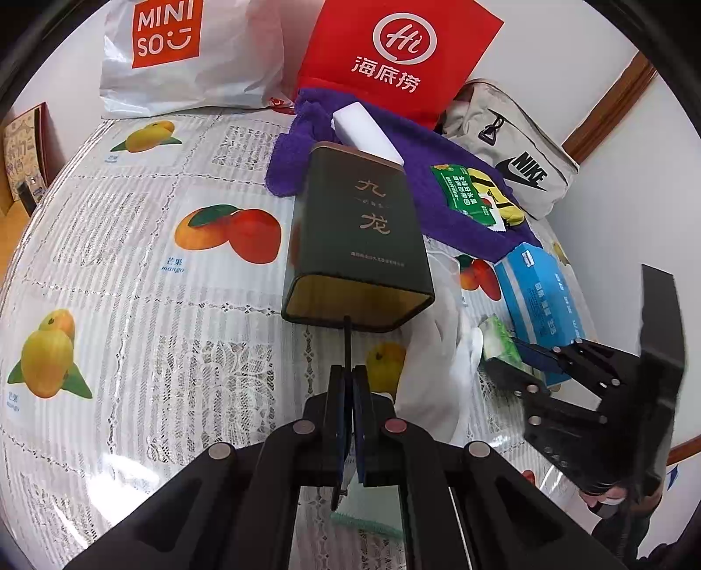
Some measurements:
From the camera, how far is pixel (550, 358)? Answer in a sentence. The camera is separated from pixel (550, 358) by 0.164 meters.
how far away is pixel (479, 227) from the camera in this shot
Answer in a sentence. From the lens, pixel (479, 227) is about 0.251 meters away.
Report the depth difference of pixel (236, 148) with respect to pixel (536, 403). Answer in a sentence. Pixel (236, 148) is farther from the camera than pixel (536, 403) by 0.087 meters.
